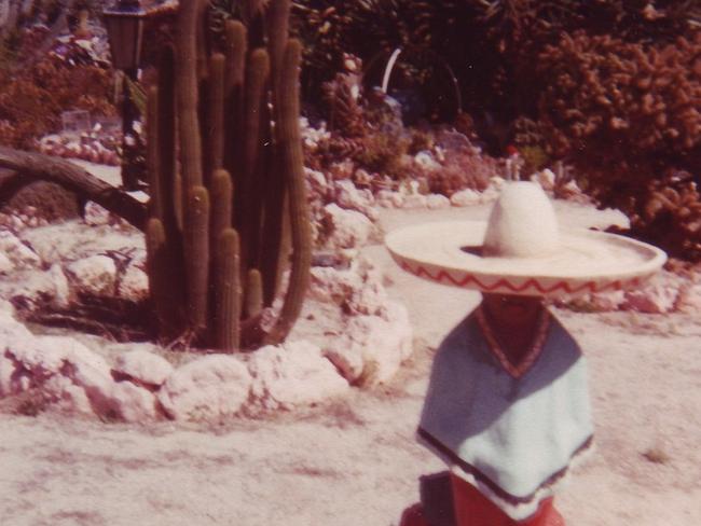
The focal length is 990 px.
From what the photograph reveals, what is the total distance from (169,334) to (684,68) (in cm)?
473

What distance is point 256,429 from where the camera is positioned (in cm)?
456

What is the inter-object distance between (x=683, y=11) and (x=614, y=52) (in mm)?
5502

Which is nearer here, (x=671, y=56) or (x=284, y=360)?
(x=284, y=360)

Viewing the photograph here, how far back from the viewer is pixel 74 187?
609 centimetres

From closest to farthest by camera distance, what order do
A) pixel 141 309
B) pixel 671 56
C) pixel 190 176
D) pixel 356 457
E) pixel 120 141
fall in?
pixel 356 457
pixel 190 176
pixel 141 309
pixel 671 56
pixel 120 141

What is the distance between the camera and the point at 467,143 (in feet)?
45.4

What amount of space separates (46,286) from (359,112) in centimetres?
742

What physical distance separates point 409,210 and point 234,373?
6.07 m

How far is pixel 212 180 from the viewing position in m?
5.05

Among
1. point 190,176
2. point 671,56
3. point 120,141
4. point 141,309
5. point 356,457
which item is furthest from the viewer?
point 120,141

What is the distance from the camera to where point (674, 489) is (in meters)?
4.12

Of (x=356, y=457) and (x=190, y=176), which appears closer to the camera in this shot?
(x=356, y=457)

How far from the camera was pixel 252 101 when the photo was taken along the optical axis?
5270 millimetres

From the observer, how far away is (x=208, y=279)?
531 centimetres

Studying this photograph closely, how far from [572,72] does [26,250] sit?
4668 millimetres

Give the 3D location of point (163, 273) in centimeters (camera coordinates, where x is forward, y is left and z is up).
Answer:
(535, 101, -6)

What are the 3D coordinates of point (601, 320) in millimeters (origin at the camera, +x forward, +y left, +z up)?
(6766, -1713, -394)

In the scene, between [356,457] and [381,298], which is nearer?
[356,457]

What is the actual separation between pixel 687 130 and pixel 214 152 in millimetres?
4176

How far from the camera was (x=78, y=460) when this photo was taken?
4125mm

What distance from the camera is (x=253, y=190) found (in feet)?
17.7

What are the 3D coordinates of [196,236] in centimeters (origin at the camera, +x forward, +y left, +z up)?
(512, 80, 14)
